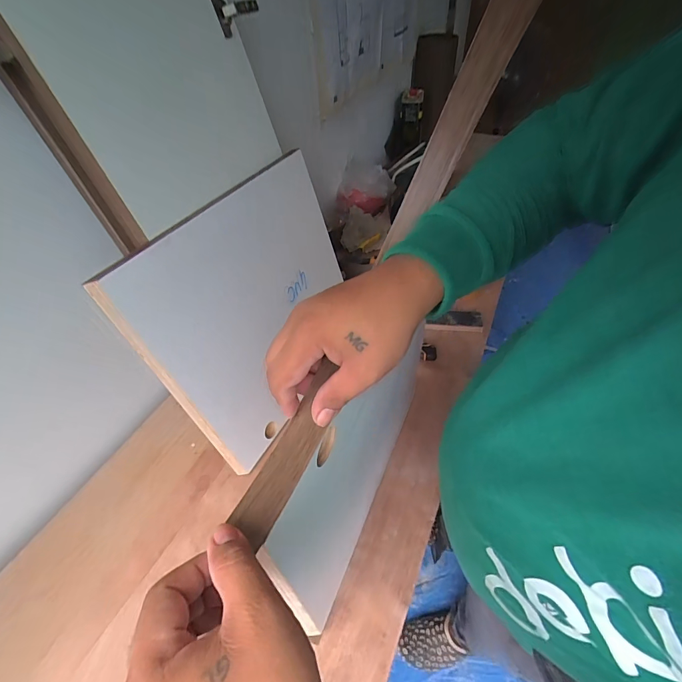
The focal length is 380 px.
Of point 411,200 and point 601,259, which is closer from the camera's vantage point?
point 601,259

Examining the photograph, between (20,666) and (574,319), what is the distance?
0.822 metres

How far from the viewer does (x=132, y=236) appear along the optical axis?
541 mm

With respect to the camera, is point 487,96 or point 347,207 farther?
point 347,207

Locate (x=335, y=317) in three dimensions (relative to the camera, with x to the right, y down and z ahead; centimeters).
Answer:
(-0.4, -1.6, 25.5)

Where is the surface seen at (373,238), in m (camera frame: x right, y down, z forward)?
(0.101, -0.320, 1.182)

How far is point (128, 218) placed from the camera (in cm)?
51.6

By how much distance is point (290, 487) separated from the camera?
0.265 m

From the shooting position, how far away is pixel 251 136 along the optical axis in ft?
3.065

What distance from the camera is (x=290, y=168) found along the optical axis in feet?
2.276

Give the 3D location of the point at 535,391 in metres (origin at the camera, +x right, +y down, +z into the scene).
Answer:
(0.133, 0.035, 0.258)

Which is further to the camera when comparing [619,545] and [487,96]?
[487,96]

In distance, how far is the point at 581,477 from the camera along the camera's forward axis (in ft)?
0.709

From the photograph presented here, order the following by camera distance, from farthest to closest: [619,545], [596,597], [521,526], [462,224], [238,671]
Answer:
1. [462,224]
2. [521,526]
3. [596,597]
4. [619,545]
5. [238,671]

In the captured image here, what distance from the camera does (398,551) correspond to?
619 millimetres

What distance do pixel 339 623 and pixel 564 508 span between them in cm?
48.5

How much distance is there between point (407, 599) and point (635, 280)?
1.883 ft

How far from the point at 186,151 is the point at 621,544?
1237 mm

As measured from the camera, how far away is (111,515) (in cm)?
69.6

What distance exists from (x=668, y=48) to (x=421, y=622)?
48.31 inches

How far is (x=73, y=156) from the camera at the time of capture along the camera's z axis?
1.564 ft

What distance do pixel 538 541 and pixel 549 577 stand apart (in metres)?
0.023

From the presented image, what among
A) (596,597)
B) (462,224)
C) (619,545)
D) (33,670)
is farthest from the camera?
(33,670)
